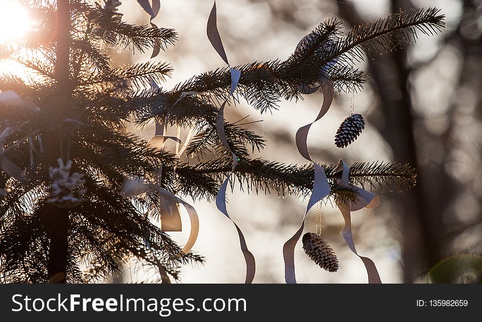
the hanging pine cone at 65,186_width	2.2 inches
estimated width of the hanging ornament at 350,121	1.4 inches
width of the white paper ribbon at 317,181	1.0 inches
Distance (the hanging pine cone at 65,186, the evergreen branch at 388,33)	21.9 inches
